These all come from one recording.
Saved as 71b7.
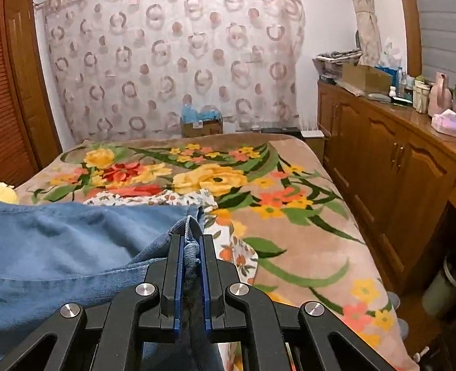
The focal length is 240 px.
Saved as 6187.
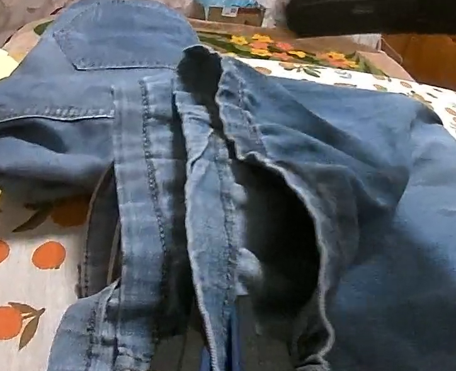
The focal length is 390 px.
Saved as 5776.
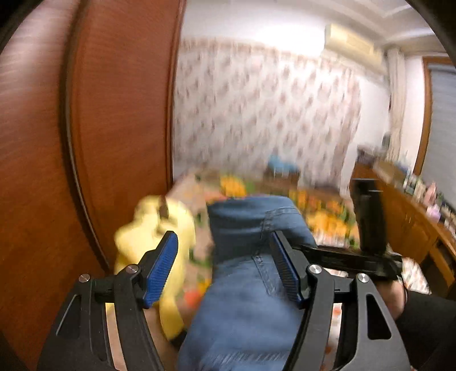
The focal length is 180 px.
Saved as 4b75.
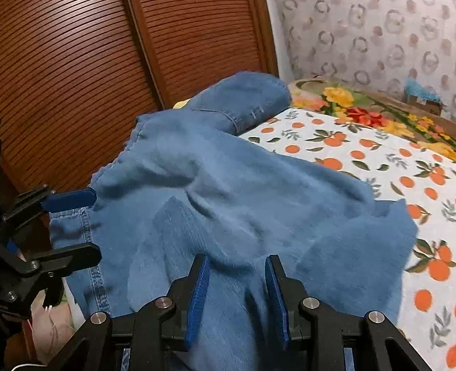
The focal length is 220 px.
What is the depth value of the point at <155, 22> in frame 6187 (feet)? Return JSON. {"result_ft": 1.2}
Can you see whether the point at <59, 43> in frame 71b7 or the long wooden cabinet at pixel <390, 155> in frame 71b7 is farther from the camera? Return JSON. {"result": "point at <59, 43> in frame 71b7"}
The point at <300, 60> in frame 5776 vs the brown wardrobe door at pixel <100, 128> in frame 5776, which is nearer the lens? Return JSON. {"result": "brown wardrobe door at pixel <100, 128> in frame 5776"}
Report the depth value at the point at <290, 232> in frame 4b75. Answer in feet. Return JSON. {"result_ft": 0.6}
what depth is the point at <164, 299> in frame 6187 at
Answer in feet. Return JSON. {"result_ft": 0.4}
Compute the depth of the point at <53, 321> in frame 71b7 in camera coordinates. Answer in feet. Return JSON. {"result_ft": 0.2}
